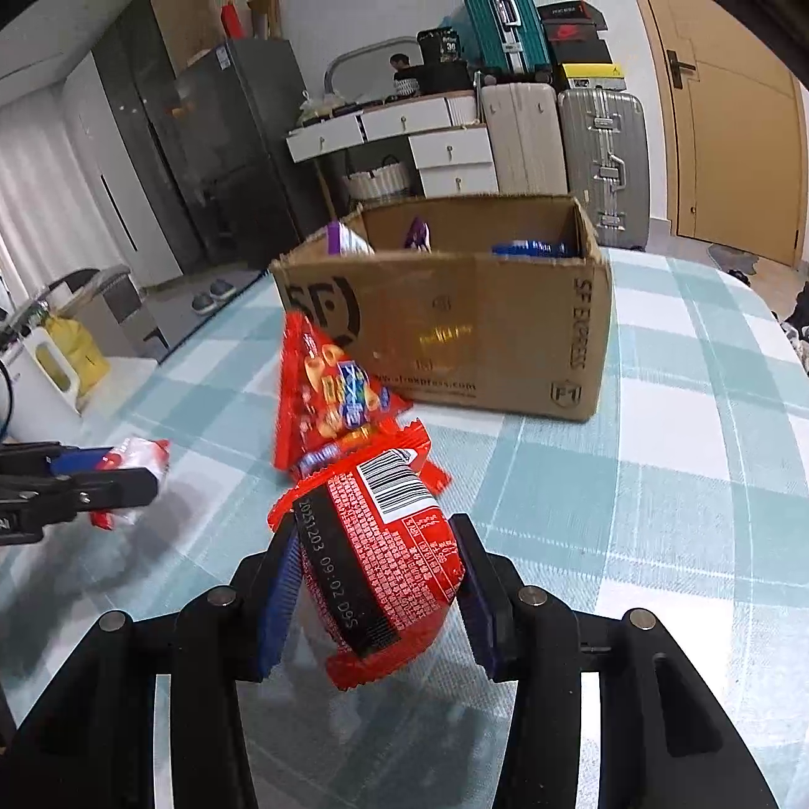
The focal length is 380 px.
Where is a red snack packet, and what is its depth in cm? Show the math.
Location: (331, 397)
Edge pixels: (275, 446), (349, 358)
Span in pixels = sqrt((349 - 275)^2 + (446 - 358)^2) = 115 px
True span ≈ 7.6 cm
Depth = focal length * true span / span in pixels = 380 * 7.6 / 115 = 25.1 cm
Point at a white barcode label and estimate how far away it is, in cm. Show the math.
Location: (400, 495)
Edge pixels: (370, 494), (416, 475)
Span in pixels = sqrt((416 - 370)^2 + (494 - 475)^2) = 50 px
True span ≈ 1.5 cm
Depth = focal length * true span / span in pixels = 380 * 1.5 / 50 = 11.4 cm
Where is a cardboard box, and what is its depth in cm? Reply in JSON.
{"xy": [455, 324], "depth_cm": 22.4}
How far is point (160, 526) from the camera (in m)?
0.265
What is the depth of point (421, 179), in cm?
167.1
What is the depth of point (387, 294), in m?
0.230
